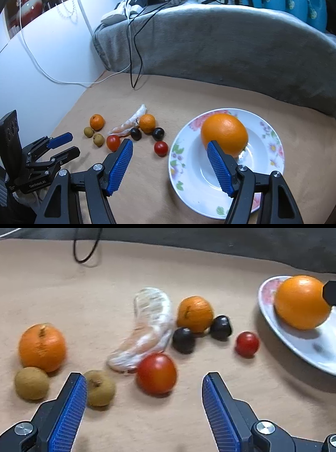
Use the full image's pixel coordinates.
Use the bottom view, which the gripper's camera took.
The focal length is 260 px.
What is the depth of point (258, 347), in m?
0.239
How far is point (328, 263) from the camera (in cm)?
42.5
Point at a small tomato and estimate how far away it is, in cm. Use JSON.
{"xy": [247, 343], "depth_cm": 23.7}
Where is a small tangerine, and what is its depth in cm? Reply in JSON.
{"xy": [42, 348], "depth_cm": 18.9}
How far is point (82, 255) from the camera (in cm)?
33.7
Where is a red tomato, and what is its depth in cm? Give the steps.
Location: (156, 373)
Opposite edges: (143, 358), (171, 392)
Size in the image = √((171 - 143)² + (392 - 358)²) = 44 px
True size ≈ 3.5 cm
Distance = focal length · true size / size in the image = 260 · 3.5 / 44 = 20.7 cm
